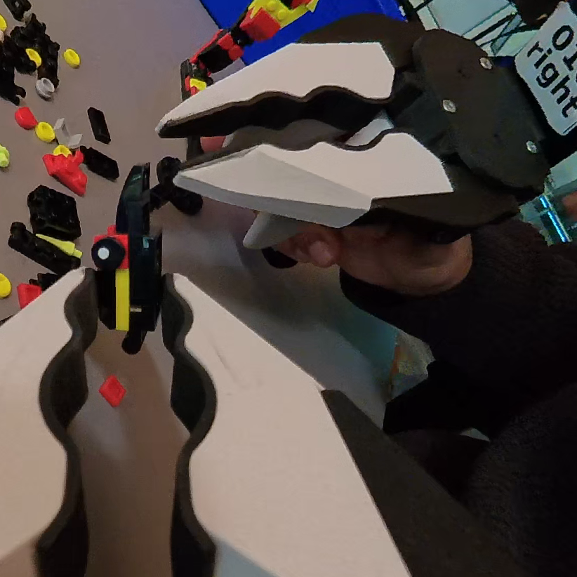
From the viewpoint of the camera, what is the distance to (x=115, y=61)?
0.292 m

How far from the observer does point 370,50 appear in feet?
0.768

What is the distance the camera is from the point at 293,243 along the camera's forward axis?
287mm

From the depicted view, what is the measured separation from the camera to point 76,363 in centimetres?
9.6
